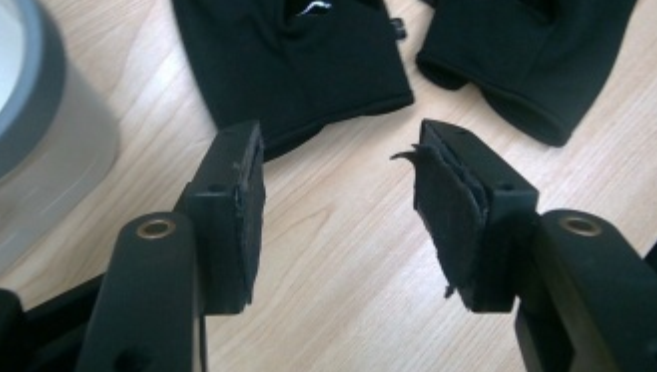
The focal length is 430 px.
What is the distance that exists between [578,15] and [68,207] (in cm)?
25.8

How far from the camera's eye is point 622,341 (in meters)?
0.054

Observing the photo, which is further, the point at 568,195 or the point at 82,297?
the point at 568,195

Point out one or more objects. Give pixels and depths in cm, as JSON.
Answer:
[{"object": "grey-rimmed bin", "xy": [38, 85], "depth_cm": 10.8}]

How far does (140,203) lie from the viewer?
0.624 feet

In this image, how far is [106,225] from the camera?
0.187m

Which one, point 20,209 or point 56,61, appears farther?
point 20,209

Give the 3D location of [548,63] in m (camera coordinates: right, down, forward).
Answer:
(0.108, -0.060, 0.213)

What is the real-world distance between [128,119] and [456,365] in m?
0.186

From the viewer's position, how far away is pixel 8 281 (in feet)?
0.583

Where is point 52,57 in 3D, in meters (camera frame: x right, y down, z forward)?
(-0.075, -0.035, 0.112)

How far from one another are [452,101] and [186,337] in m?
0.193

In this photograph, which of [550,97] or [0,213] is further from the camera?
[550,97]

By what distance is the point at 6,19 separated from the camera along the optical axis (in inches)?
7.53

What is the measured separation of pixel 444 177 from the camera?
9.6 cm

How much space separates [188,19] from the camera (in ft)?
0.649

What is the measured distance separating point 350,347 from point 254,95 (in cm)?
11.9

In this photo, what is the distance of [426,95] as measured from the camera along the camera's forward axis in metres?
0.217
